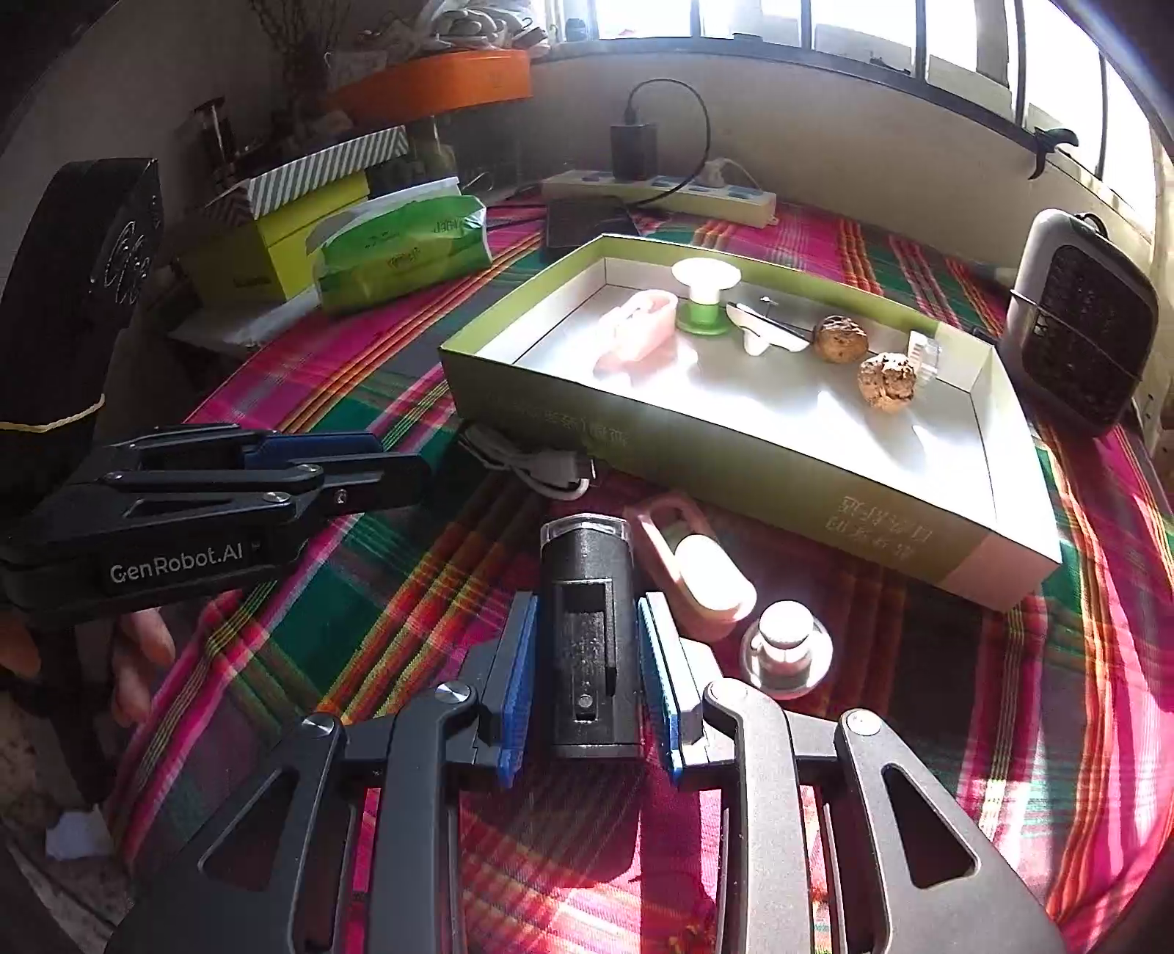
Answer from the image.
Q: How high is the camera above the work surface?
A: It's 0.126 m up.
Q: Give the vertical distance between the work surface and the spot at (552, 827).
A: Its height is 0.000 m.
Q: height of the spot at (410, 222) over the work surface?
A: Its height is 0.050 m.
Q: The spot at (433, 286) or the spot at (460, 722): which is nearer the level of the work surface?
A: It's the spot at (433, 286).
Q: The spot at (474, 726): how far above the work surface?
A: It's 0.044 m up.
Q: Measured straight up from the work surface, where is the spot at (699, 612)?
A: Its height is 0.019 m.
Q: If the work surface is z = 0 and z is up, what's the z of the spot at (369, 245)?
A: Its height is 0.045 m.
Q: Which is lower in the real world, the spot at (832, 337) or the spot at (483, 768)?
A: The spot at (832, 337) is lower.
